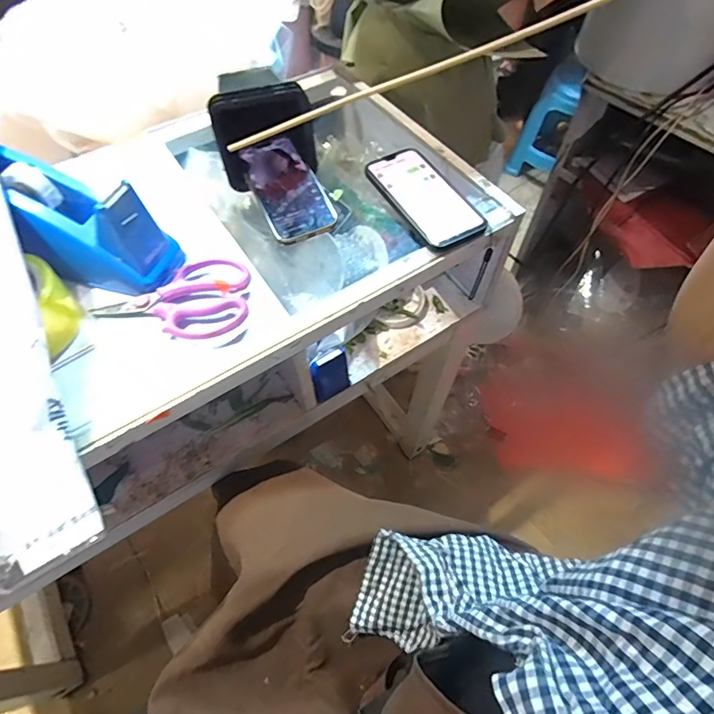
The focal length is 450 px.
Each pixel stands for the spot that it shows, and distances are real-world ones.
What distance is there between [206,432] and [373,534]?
254 mm

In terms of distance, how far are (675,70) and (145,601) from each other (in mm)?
1433

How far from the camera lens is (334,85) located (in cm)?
66.2

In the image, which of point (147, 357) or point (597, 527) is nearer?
point (147, 357)

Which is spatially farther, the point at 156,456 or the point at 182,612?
the point at 182,612

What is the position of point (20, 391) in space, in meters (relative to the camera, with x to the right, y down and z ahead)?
(-0.269, 0.028, 0.357)

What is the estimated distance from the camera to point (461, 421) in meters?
1.195

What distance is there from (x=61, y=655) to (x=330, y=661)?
0.738 m

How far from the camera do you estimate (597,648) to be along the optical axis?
20.0 centimetres

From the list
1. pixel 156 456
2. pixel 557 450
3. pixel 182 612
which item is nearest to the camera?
pixel 156 456

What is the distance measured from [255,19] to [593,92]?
90.4cm

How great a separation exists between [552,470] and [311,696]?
85.3 cm

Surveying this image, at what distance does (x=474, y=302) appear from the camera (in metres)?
0.641

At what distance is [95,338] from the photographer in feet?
1.425

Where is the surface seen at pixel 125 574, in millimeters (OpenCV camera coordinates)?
(-525, 493, 1010)

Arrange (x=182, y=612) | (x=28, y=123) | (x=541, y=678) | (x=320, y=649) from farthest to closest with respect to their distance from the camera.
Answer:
(x=182, y=612), (x=28, y=123), (x=320, y=649), (x=541, y=678)

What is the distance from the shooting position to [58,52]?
80.7 centimetres

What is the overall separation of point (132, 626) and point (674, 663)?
110.8cm

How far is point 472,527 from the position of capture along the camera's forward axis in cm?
43.3

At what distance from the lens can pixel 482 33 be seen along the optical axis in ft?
2.148

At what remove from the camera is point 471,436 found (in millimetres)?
1180

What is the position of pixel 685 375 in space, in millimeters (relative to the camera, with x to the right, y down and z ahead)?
(215, 12, 291)

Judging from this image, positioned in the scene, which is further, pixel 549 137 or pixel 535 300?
pixel 549 137
